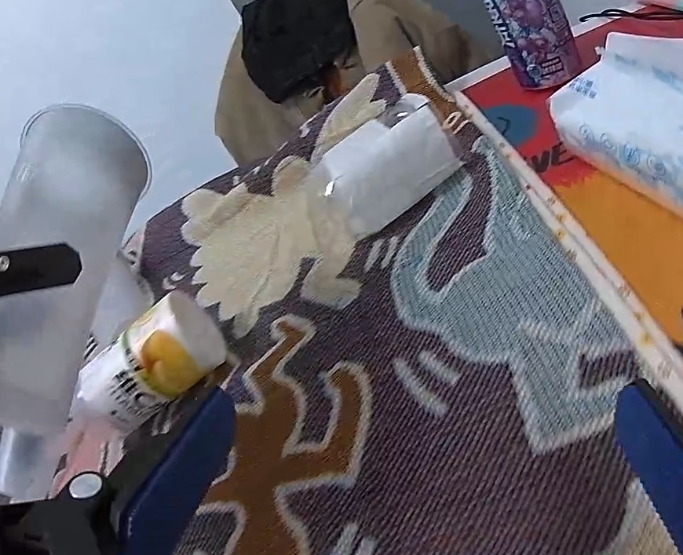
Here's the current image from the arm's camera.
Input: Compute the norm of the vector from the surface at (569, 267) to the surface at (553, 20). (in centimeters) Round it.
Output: about 24 centimeters
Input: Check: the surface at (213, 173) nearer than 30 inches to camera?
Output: no
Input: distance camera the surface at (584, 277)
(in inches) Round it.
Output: about 9 inches
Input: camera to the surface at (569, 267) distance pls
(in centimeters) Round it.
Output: about 23 centimeters
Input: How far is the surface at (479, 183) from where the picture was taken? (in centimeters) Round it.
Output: about 32 centimeters
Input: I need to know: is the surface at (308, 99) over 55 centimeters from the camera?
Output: yes
